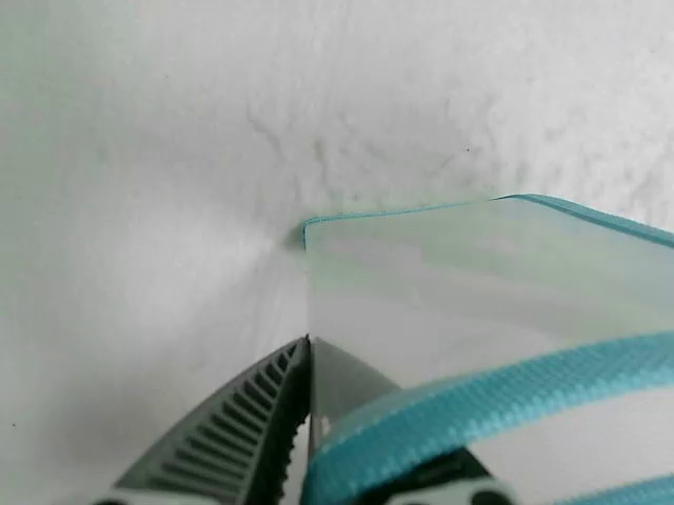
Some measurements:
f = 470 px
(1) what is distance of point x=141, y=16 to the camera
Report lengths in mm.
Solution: About 263 mm.
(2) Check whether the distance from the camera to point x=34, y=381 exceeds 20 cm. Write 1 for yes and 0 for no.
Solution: 1
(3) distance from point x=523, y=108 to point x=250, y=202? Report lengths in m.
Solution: About 0.161 m apart.
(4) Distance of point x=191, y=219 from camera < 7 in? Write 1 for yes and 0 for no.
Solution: 0
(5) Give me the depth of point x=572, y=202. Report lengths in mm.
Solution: 265 mm, roughly.
